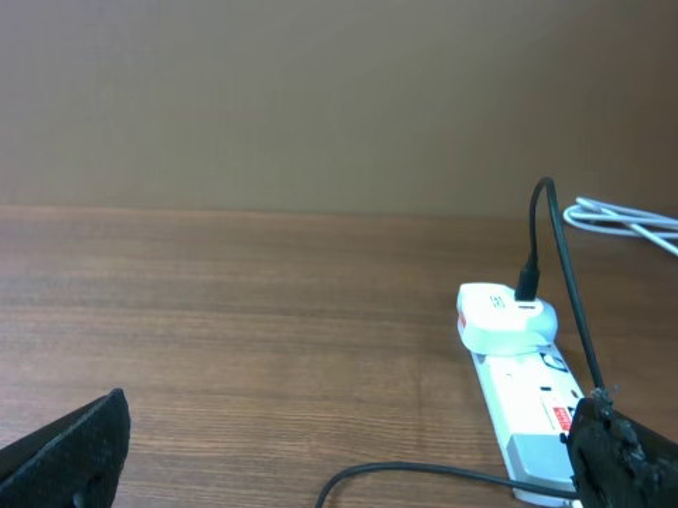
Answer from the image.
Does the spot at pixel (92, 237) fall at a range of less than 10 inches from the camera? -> No.
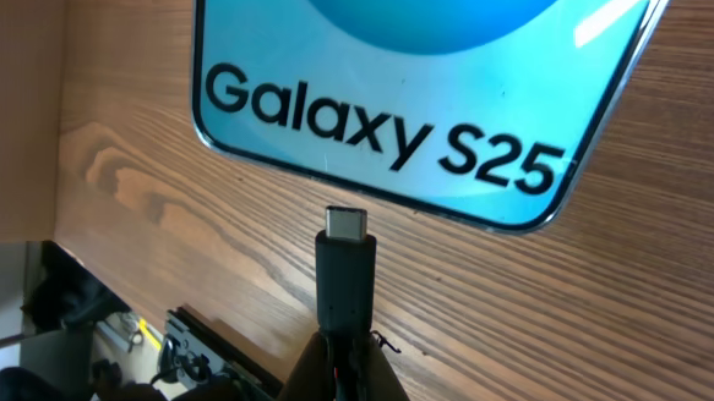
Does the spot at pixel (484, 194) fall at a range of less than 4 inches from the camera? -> Yes.
